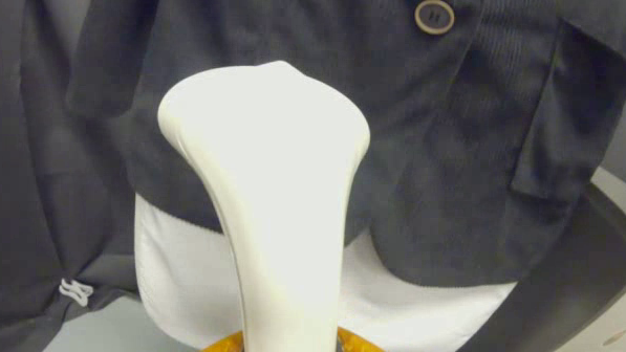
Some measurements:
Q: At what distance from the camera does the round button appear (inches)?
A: Approx. 6.6 inches.
